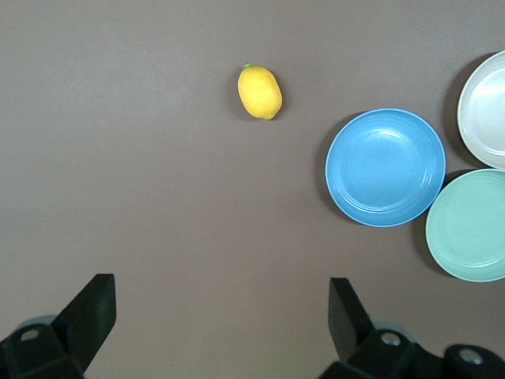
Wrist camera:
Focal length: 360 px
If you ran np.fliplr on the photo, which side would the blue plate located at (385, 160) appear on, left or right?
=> left
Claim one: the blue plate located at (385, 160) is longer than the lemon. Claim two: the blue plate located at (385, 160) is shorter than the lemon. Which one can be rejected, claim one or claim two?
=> claim two
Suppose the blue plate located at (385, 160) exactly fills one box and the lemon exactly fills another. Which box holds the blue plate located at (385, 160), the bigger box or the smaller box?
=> the bigger box
